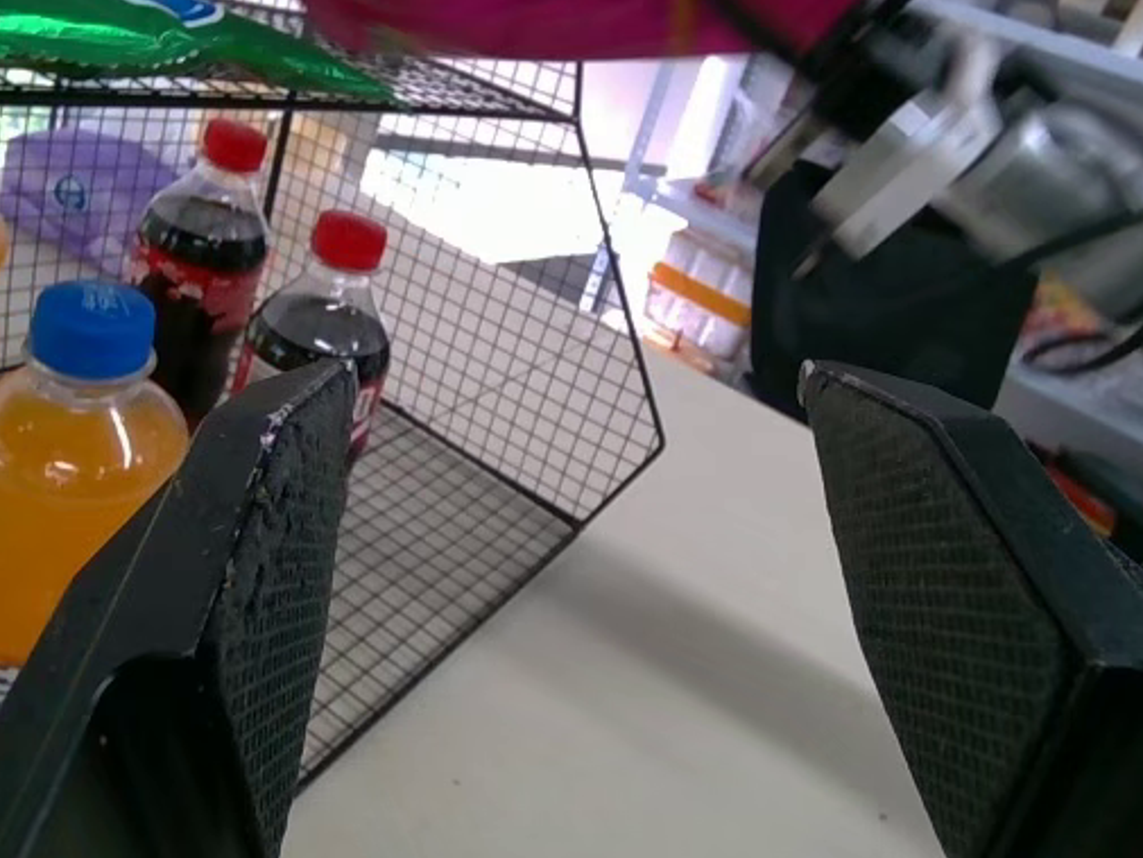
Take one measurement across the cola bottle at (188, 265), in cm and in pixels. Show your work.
True size ≈ 5.5 cm
Edges: (131, 248), (257, 287)
Apparent size = √((257 − 131)² + (287 − 248)²) = 132 px
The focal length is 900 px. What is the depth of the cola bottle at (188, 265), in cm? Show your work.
Distance = focal length × true size / apparent size = 900 × 5.5 / 132 = 37.5 cm
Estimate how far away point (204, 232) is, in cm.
38.2
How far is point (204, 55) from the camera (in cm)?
21.8
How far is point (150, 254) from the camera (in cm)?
38.0
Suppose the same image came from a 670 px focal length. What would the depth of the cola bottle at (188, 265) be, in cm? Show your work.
Distance = focal length × true size / apparent size = 670 × 5.5 / 132 = 27.9 cm
